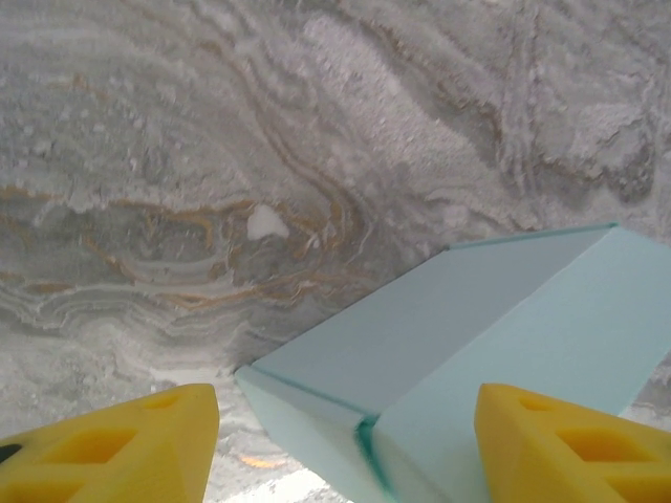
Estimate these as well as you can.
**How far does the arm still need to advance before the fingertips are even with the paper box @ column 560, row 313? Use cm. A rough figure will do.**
4 centimetres in the pointing direction.

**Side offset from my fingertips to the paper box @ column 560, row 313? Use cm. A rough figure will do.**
Close to 7 centimetres to the right.

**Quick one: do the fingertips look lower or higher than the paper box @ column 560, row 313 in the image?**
The fingertips are lower in the image.

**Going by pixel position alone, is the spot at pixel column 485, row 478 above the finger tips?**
No.

